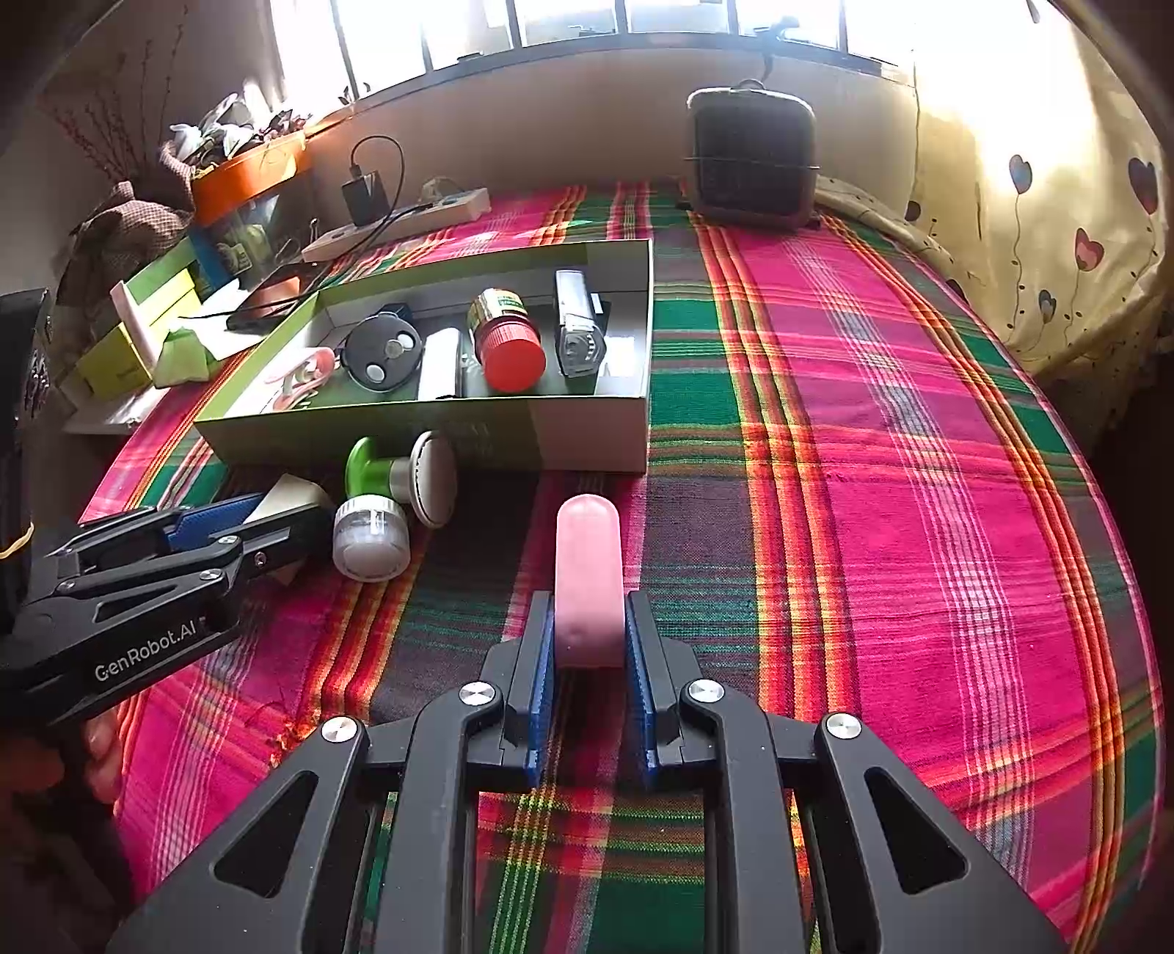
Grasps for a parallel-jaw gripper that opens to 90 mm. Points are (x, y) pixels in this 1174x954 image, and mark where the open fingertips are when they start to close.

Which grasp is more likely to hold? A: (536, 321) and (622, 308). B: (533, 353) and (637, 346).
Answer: A

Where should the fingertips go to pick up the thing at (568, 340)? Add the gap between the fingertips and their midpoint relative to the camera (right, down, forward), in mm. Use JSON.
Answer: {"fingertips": [[544, 330], [619, 325]], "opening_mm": 38, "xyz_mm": [-1, -85, 221]}

